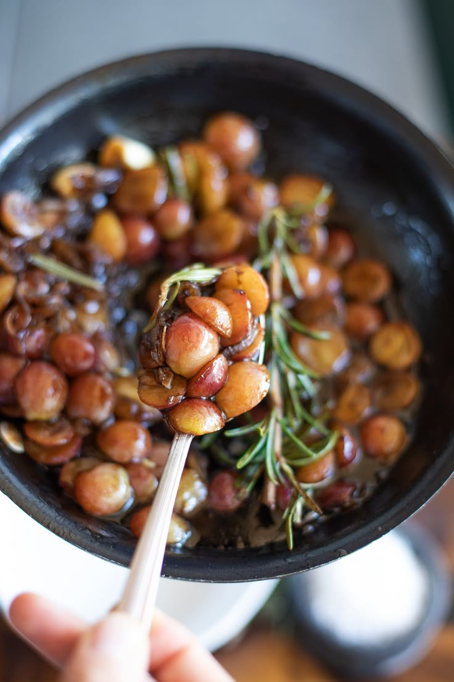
From the image, the width of the rosemary stem is estimated at 0.3 cm.
Taking the rosemary stem and the rosemary sprig @ (284, 369) at their real sizes, the bigger is the rosemary sprig.
